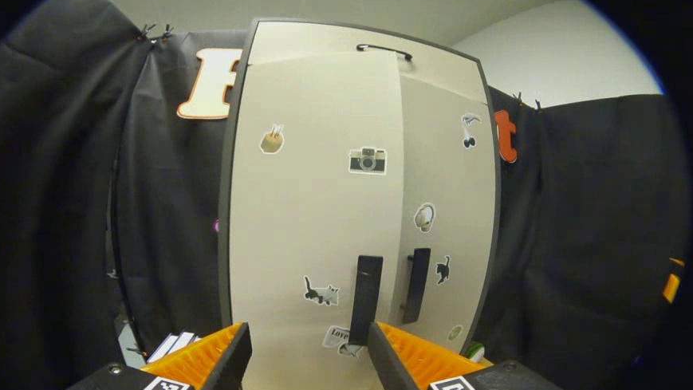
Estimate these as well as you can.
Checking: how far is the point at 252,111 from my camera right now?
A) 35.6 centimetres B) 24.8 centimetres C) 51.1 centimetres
A)
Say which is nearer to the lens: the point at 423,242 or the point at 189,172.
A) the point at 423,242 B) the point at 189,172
A)
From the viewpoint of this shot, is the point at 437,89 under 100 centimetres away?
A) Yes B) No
A)
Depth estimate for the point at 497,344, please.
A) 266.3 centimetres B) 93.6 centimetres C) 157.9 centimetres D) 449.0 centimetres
B)
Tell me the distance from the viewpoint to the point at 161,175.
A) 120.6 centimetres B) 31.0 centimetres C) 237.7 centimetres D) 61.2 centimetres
D)
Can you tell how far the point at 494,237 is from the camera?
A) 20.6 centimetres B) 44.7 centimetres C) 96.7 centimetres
B)
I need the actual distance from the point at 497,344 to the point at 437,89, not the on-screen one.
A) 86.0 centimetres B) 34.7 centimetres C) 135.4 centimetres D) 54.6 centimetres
C)
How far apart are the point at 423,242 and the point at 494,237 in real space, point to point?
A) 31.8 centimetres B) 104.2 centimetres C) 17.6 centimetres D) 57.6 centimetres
C)
